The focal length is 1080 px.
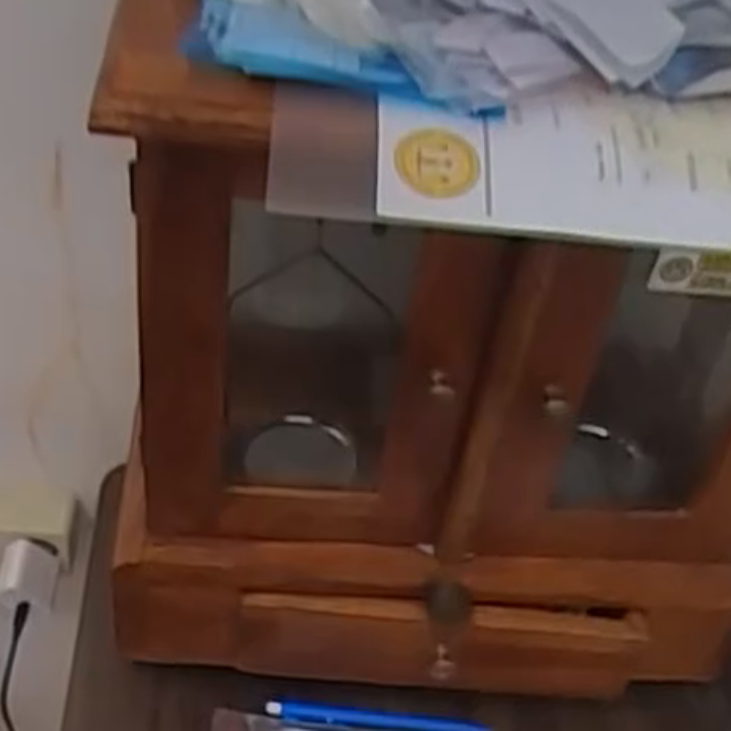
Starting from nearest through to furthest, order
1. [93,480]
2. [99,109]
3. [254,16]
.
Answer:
[99,109], [254,16], [93,480]

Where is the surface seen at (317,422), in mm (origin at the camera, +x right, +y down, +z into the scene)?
(-30, 36, 681)

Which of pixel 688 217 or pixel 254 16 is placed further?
pixel 254 16

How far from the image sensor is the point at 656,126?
433 mm

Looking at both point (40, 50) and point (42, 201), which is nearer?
point (40, 50)

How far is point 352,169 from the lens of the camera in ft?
1.336

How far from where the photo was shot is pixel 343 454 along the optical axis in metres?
0.661

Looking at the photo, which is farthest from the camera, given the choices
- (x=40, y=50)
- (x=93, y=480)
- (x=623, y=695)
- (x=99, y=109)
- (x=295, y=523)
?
(x=93, y=480)

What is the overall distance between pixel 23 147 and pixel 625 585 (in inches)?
16.97

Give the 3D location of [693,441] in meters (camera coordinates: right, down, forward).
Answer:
(0.220, 0.051, 0.727)

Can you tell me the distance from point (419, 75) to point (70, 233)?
0.987 feet

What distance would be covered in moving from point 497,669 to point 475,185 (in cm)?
35.1

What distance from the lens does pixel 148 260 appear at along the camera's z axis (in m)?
0.508

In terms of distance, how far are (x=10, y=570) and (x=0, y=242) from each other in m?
0.290

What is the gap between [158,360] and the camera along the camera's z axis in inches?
22.21

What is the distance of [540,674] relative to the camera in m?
0.650

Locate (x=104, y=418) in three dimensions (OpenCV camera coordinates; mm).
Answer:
(-188, 38, 771)

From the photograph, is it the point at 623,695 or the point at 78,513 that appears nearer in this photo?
the point at 623,695

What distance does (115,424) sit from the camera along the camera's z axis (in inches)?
30.37

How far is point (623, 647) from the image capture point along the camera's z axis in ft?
2.089

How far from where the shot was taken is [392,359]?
0.666 meters

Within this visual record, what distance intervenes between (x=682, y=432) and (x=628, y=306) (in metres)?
0.100

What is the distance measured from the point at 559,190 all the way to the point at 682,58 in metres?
0.106
